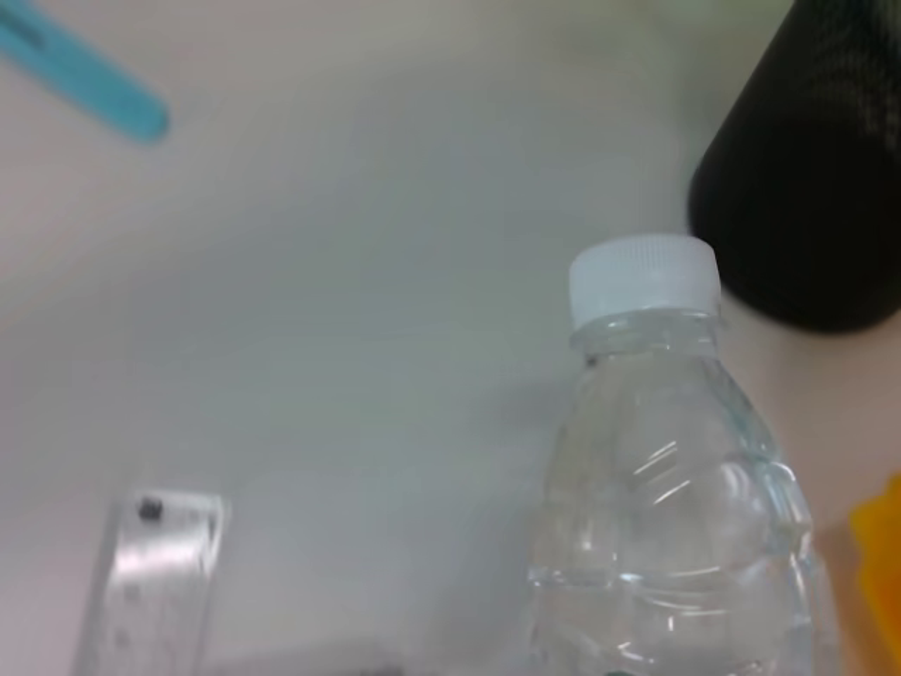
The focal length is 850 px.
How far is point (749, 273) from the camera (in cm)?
25.9
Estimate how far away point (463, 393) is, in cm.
25.0
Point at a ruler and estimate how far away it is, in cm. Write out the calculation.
Pixel: (145, 618)
Opposite edges: (95, 576), (207, 598)
Span in the image = sqrt((207 - 95)^2 + (598 - 576)^2) = 114 px
Physical span ≈ 2.9 cm
Depth = focal length * physical span / span in the image = 850 * 2.9 / 114 = 21.6 cm
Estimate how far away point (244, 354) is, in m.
0.248
